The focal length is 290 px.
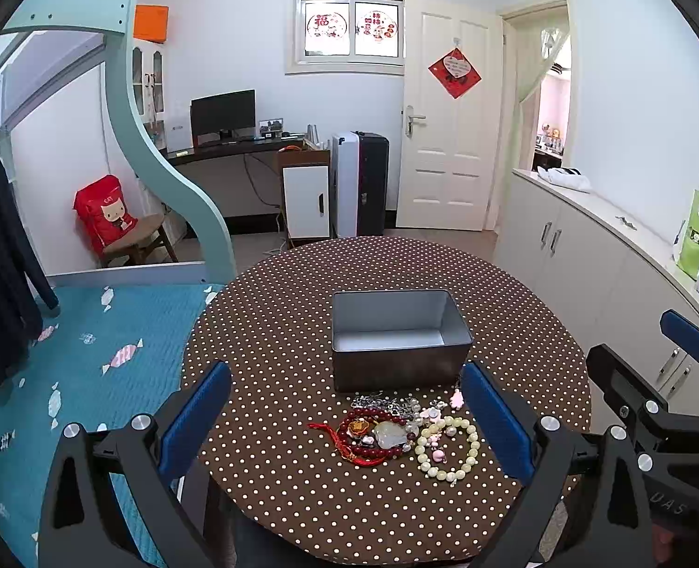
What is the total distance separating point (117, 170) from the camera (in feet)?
4.49

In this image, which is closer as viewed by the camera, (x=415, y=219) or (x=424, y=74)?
(x=424, y=74)

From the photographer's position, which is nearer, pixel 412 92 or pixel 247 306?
pixel 247 306

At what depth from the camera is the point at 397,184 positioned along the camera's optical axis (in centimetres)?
220.6

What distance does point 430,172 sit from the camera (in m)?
2.07

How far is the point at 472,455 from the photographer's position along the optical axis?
0.22 m

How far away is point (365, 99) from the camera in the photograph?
1.82 metres

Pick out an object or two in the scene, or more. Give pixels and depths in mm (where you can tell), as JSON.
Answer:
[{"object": "teal candy-print cover", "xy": [91, 364]}, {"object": "cream bead bracelet", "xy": [449, 448]}, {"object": "dark red bead bracelet", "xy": [370, 443]}, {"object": "round brown polka-dot table", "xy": [300, 308], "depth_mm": 410}]

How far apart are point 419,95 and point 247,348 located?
6.910 ft

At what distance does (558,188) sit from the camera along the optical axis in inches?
37.57

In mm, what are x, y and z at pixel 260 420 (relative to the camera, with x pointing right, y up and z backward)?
(-91, -141, -260)

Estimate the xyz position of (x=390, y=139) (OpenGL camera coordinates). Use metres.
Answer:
(0.312, 1.110, -1.987)

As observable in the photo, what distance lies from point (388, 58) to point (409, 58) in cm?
23.1

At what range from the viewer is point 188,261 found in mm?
1929

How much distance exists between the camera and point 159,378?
581 millimetres

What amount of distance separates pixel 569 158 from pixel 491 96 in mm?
919

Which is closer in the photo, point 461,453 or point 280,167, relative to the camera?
point 461,453

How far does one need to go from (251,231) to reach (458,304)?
2193 millimetres
